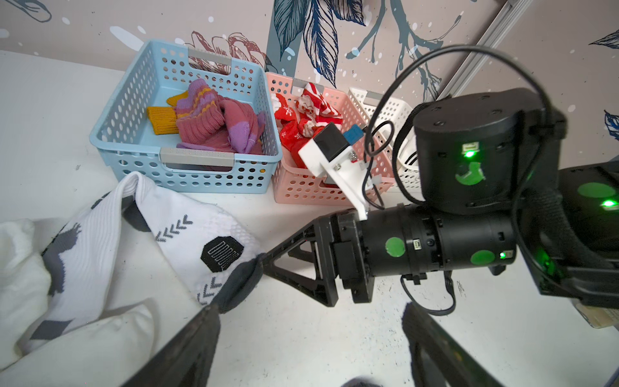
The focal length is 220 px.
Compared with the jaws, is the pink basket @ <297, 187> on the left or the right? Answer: Left
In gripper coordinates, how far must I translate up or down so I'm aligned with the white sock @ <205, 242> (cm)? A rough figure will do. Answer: Down by 9 centimeters
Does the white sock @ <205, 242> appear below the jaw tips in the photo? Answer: No
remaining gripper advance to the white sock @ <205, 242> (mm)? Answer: Approximately 149 millimeters
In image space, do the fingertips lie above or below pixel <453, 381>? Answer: Above
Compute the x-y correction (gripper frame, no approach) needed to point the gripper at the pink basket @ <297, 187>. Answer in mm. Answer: Left by 16 millimeters, down by 59 millimeters
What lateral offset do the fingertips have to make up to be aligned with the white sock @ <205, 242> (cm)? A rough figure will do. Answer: Left by 13 centimeters
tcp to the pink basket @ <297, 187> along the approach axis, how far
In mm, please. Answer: Approximately 234 millimeters
